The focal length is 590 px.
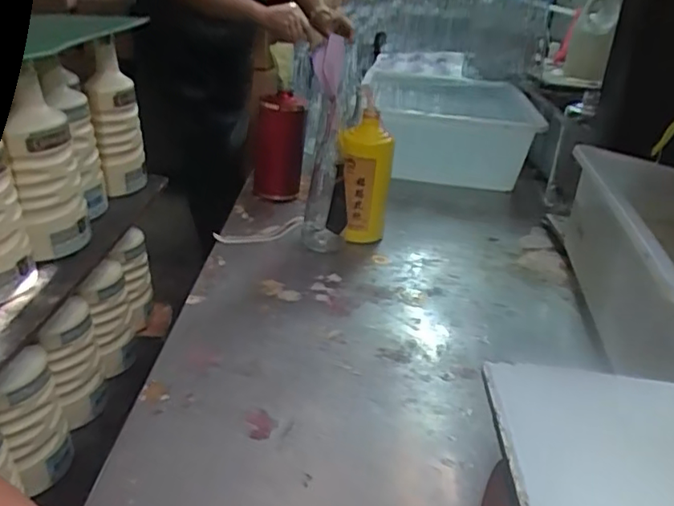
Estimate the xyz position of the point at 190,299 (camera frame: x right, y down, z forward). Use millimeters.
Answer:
(-177, 57, 710)

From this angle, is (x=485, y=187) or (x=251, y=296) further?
(x=485, y=187)

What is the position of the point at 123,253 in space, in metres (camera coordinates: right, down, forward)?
(-0.343, 0.001, 0.947)

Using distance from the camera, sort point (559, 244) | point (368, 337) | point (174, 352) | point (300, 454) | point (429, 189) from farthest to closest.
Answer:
point (429, 189) > point (559, 244) > point (368, 337) > point (174, 352) > point (300, 454)

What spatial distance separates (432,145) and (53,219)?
0.666m

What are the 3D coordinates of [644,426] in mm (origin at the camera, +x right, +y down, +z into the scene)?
(226, 128, 433)

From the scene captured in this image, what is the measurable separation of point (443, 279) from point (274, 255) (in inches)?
9.47

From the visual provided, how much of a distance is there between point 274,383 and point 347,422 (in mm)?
89

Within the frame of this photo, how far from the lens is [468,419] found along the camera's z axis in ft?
1.924

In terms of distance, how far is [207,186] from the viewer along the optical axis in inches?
64.87

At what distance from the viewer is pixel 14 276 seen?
2.097 ft

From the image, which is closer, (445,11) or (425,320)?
(425,320)

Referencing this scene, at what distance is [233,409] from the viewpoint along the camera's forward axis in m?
0.565

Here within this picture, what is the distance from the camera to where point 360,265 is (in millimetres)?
842

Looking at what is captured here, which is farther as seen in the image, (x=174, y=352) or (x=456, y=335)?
(x=456, y=335)

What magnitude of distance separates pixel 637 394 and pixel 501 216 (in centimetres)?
64.8

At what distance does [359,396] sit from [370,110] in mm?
391

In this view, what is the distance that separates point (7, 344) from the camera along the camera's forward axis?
0.590 meters

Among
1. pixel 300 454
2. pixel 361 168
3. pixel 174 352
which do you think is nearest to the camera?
pixel 300 454

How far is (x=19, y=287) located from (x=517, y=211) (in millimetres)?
828

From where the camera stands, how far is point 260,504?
0.470m

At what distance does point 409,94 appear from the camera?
1319 millimetres

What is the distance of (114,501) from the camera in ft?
1.491
